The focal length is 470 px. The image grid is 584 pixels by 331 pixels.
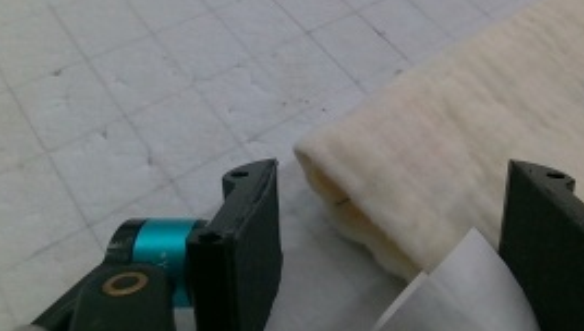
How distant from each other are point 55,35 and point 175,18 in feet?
0.108

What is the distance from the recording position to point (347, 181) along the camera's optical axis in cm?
10.9

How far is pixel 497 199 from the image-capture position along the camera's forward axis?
98mm

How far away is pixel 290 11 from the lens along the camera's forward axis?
0.497 ft

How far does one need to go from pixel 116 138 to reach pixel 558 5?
134mm

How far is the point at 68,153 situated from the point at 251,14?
6.8 cm

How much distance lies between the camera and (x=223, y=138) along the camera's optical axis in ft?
0.409

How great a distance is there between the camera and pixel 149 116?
12.7 centimetres

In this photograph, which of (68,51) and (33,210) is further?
(68,51)

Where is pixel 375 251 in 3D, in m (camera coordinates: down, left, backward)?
(0.020, -0.020, -0.108)

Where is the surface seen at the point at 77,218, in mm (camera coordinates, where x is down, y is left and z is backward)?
(12, 48, -112)

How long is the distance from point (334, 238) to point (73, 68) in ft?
0.279

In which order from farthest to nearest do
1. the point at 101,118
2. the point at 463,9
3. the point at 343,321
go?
the point at 463,9 → the point at 101,118 → the point at 343,321

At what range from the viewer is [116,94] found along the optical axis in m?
0.131

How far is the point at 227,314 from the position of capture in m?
0.067

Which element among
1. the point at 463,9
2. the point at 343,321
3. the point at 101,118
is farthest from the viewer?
the point at 463,9

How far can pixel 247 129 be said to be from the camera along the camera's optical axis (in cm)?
12.6

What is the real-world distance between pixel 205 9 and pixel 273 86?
3.7 cm

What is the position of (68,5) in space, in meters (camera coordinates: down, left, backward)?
(-0.048, 0.066, -0.148)

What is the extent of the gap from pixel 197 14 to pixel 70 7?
36 mm

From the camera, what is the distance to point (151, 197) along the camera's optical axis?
0.115m

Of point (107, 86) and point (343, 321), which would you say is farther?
point (107, 86)
